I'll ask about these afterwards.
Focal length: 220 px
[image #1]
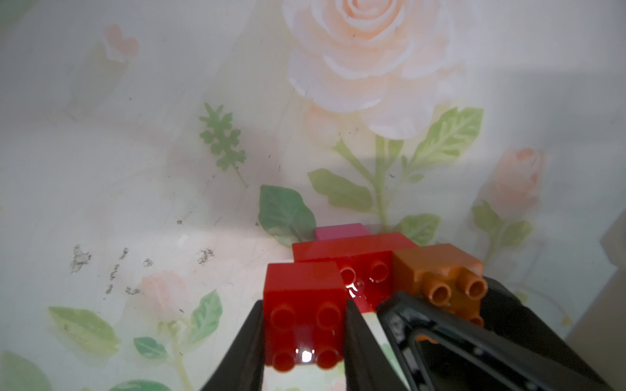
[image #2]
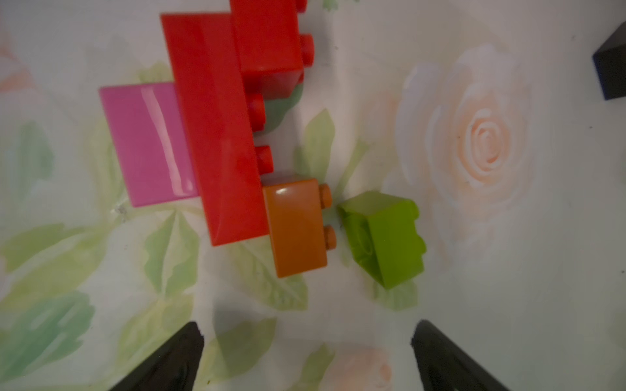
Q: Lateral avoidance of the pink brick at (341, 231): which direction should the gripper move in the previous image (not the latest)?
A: Left
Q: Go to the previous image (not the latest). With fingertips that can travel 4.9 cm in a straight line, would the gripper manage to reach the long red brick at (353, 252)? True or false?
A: True
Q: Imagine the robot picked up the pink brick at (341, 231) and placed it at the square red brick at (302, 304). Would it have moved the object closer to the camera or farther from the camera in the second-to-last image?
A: Closer
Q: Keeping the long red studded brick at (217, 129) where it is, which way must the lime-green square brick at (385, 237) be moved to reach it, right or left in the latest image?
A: Left
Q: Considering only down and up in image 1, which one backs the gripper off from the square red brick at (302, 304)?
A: Down
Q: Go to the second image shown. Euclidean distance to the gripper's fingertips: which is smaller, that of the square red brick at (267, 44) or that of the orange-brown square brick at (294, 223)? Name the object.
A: The orange-brown square brick
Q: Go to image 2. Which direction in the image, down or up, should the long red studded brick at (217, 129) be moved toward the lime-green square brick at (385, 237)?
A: Down
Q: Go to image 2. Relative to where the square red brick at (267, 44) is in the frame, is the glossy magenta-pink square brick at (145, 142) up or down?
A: Down
